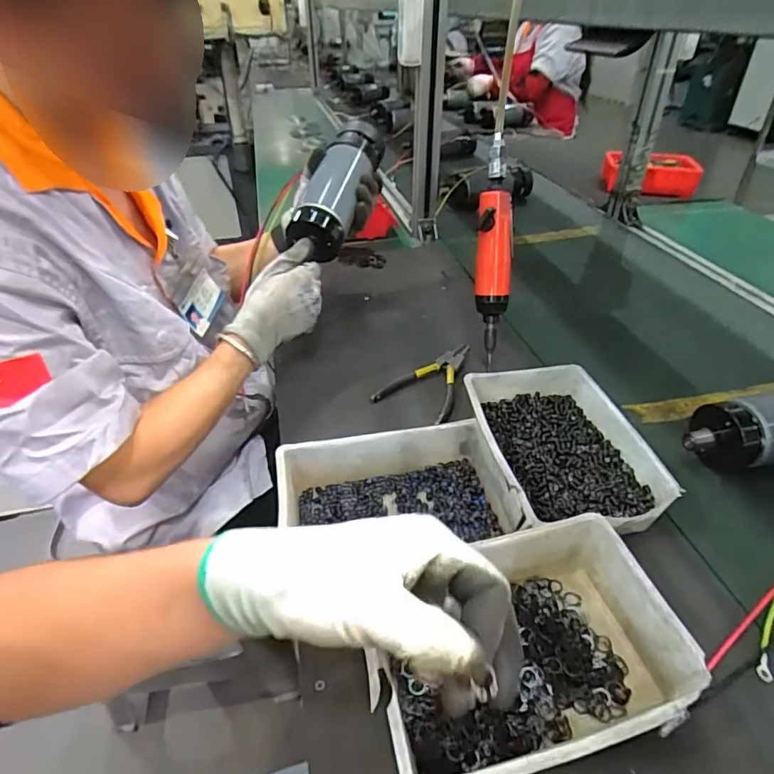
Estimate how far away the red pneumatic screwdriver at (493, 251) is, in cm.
62.2
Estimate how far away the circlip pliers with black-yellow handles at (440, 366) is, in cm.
64.7
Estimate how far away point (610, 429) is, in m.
0.49
